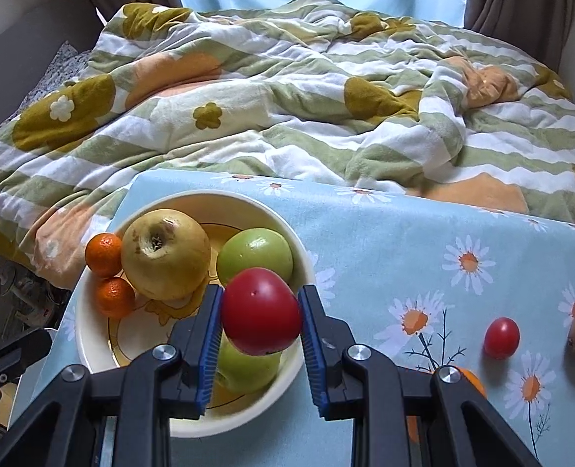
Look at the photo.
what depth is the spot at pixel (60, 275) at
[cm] 52.1 cm.
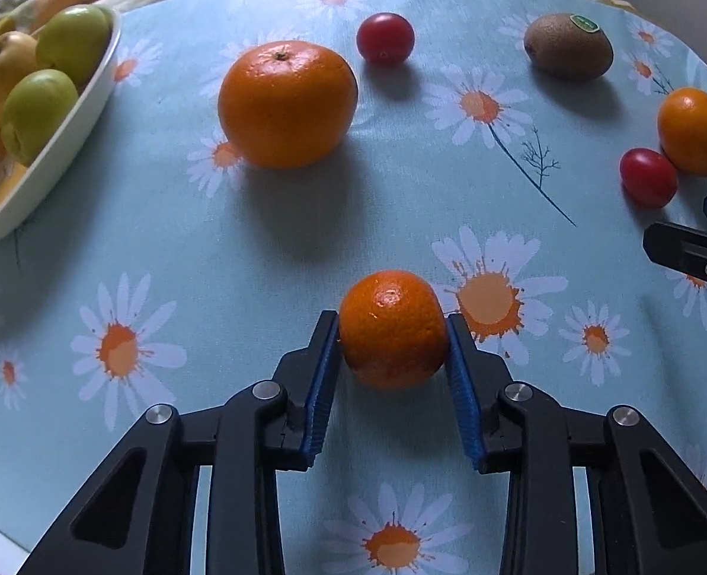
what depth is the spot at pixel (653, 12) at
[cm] 45.4 cm.
